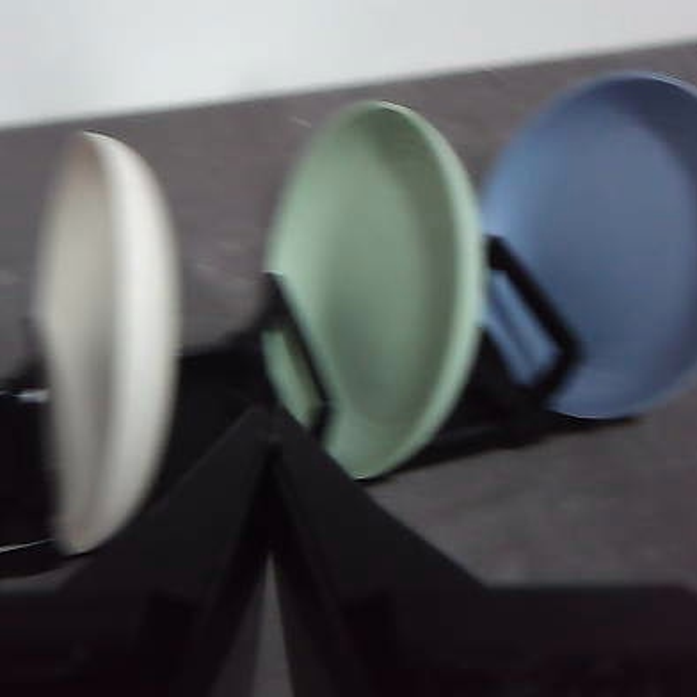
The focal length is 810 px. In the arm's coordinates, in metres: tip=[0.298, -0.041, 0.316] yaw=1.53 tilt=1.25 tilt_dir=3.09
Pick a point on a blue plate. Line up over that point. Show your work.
Blue plate: at (628, 194)
Where the gripper would land: below the picture
Offset right in the picture: about 0.222 m
Offset up in the picture: about 0.332 m
Picture right, in the arm's axes = (cos(yaw), sin(yaw)) = (cos(1.53), sin(1.53)) = (0.041, 0.999)
Picture up, in the arm's axes = (-sin(yaw), cos(yaw)) = (-0.999, 0.041)
Move = offset right * picture right + offset up * picture up = 0.222 * (0.041, 0.999) + 0.332 * (-0.999, 0.041) = (-0.323, 0.235) m
Goal = tip + move = (0.298, -0.041) + (-0.323, 0.235) = (-0.025, 0.194) m
Distance to move = sqrt((-0.323)^2 + 0.235^2) = 0.399 m
Lined up before moving (within 0.02 m)? 0.399 >= 0.02, so no
